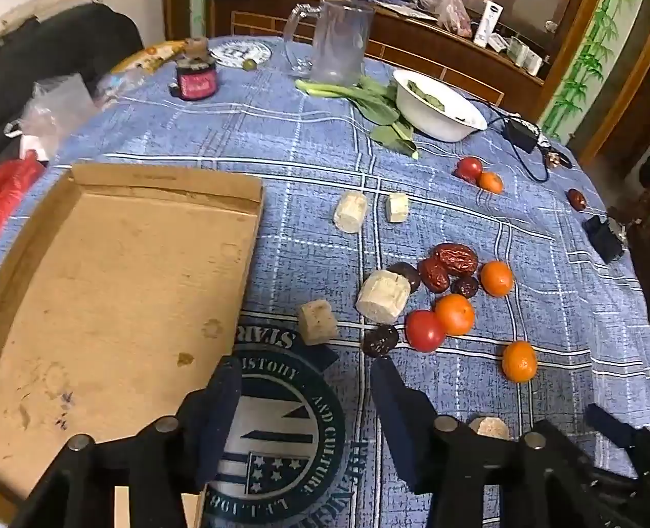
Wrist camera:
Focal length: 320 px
Estimate how far from the lens the point at x=313, y=237 is. Roughly is fine. Answer in a sentence. The estimated depth of the point at x=313, y=237 from the camera is 10 inches.
What's the depth to the point at x=352, y=411? Roughly is fine. Answer in a sentence. From the lens, the point at x=352, y=411 is about 7 inches away.
For this image, determine the depth of the point at x=226, y=92. Roughly is fine. Answer in a sentence. Seen from the camera, the point at x=226, y=92 lies at a depth of 15 inches.
depth of the point at x=522, y=140
Roughly is fine. Answer in a sentence. In this image, the depth of the point at x=522, y=140 is roughly 19 inches.
